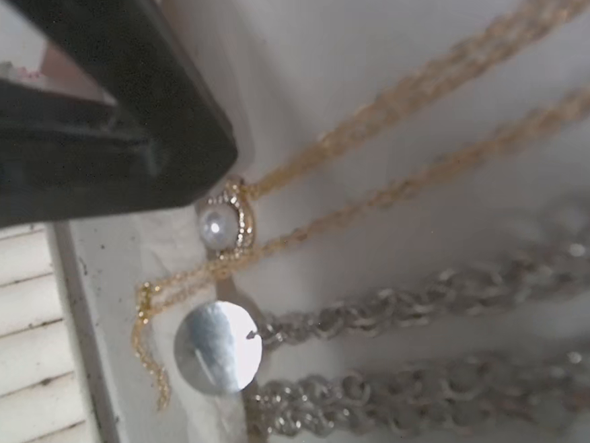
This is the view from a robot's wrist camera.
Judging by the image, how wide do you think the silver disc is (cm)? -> 2.0
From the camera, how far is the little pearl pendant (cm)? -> 9.7
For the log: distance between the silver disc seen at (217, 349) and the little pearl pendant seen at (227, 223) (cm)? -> 2.5
